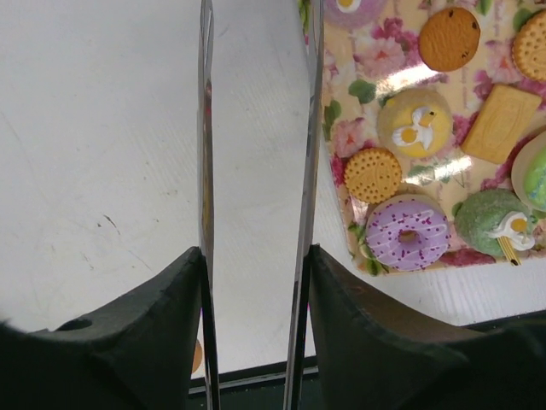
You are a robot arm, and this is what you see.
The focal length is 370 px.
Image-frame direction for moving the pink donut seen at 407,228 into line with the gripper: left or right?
Left.

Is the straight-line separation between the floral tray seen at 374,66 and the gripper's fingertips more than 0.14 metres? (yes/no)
Yes.

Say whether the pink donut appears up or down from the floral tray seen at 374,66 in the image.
Down.

